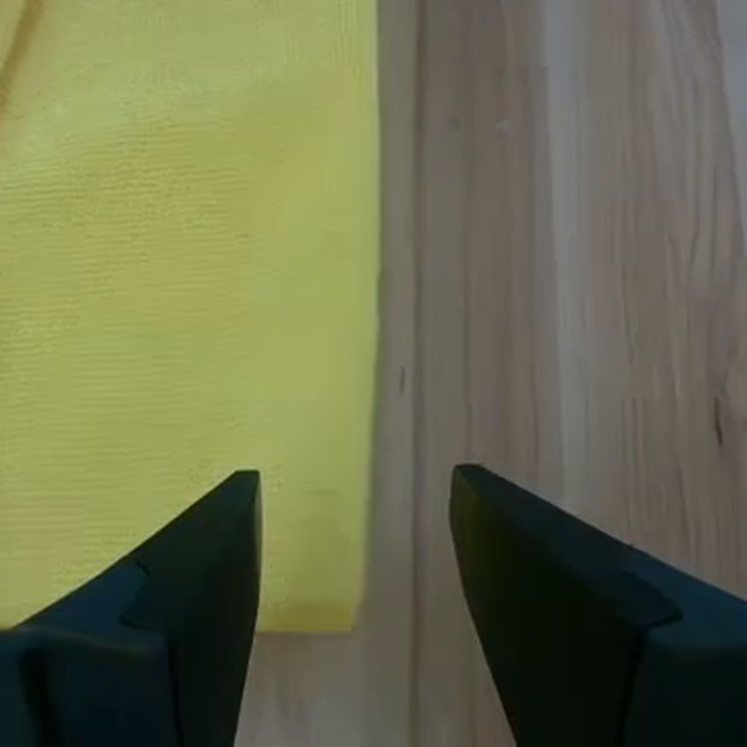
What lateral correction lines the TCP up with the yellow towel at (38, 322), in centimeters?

7.7cm left

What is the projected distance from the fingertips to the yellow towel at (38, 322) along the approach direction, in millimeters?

75mm

